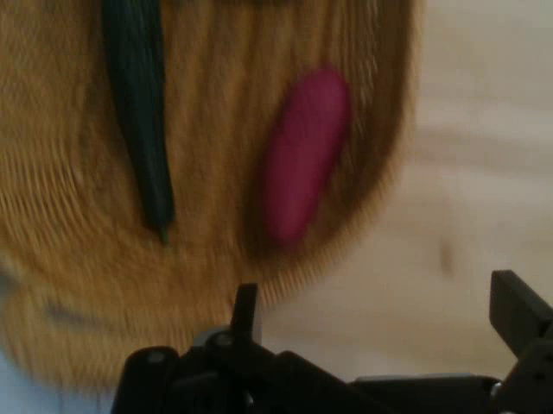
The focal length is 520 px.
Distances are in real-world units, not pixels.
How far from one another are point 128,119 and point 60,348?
14.4 centimetres

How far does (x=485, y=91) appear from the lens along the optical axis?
0.369 m

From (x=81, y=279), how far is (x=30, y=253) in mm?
34

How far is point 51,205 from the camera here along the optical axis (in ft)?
1.112

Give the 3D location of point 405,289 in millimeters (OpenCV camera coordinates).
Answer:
(86, 56, 352)

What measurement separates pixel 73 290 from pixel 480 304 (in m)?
0.262

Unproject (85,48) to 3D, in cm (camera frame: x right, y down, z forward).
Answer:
(-13.1, -10.9, 36.2)

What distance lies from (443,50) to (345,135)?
10.2 cm

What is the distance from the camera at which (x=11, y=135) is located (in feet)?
1.118

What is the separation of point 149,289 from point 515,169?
0.258 meters

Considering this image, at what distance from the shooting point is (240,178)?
1.147ft

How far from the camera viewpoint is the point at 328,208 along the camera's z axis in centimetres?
33.9

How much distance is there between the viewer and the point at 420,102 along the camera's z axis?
1.208 ft

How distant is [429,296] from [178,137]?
19.9 centimetres

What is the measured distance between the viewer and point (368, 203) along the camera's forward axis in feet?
1.057

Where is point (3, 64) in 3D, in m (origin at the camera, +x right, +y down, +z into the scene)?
(-0.177, -0.093, 0.342)

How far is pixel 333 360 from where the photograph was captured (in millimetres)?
346

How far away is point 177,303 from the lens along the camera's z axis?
0.325 metres
